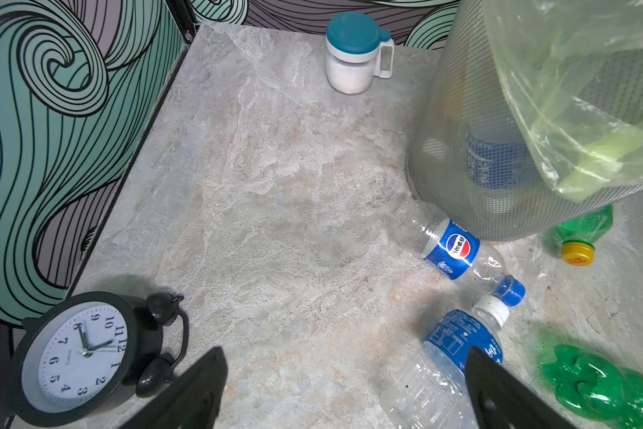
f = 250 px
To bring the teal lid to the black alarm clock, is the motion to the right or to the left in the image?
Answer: left
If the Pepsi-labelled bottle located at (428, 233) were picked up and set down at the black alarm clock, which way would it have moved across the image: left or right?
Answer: left
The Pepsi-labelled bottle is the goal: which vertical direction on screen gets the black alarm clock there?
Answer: up
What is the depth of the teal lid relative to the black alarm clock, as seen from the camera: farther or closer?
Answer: farther
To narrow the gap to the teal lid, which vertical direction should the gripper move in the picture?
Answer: up
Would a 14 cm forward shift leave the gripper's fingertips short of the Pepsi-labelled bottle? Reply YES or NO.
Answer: YES
